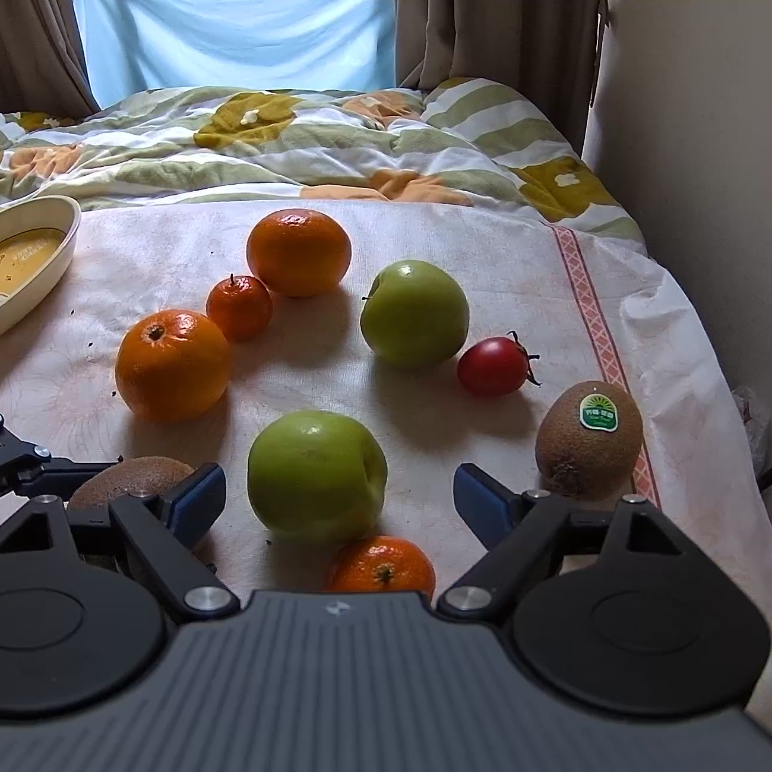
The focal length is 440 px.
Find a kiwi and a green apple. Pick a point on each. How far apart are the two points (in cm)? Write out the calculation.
Kiwi: at (585, 454), depth ≈ 15.8 cm
Green apple: at (318, 470), depth ≈ 14.7 cm
Offset in the image plane ≈ 10.8 cm
Depth offset = 15.8 - 14.7 = 1.1 cm
Distance = √(offset in the image plane² + depth offset²) = √(10.8² + 1.1²) = 10.9 cm
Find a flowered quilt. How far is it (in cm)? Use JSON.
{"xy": [440, 148], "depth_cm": 74.8}
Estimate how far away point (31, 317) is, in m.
0.270
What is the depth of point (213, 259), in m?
0.301
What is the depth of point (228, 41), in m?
1.181
